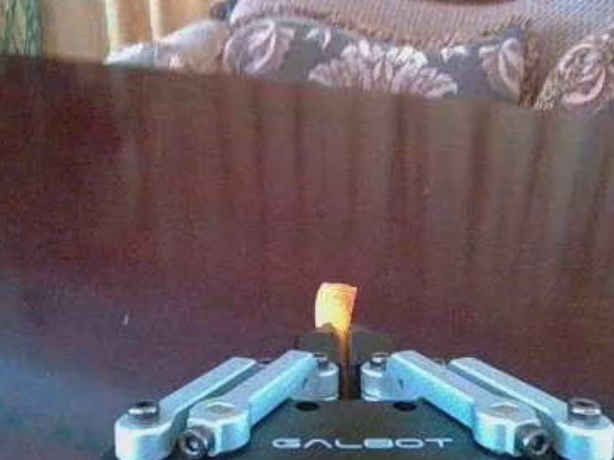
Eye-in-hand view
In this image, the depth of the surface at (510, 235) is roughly 12 in.
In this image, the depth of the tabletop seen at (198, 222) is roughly 13 in.
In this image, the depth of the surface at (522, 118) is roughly 18 in.
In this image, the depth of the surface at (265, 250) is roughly 12 in.
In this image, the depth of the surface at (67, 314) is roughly 10 in.
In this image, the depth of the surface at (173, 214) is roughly 13 in.
